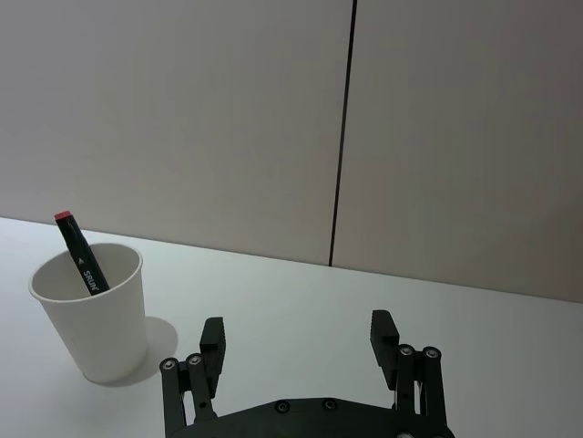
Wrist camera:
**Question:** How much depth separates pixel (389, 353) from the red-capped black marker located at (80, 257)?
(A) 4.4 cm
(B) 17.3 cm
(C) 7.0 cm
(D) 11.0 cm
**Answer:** (B) 17.3 cm

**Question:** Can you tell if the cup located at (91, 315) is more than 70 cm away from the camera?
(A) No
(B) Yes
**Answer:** (A) No

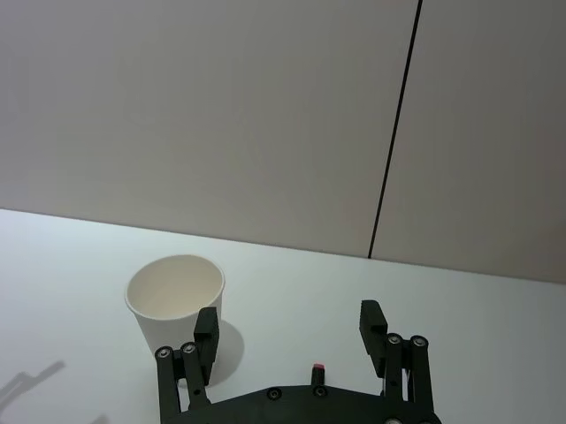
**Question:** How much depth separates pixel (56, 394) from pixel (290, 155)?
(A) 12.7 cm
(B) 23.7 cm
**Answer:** (A) 12.7 cm

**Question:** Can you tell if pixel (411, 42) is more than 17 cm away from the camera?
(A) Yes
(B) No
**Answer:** (A) Yes

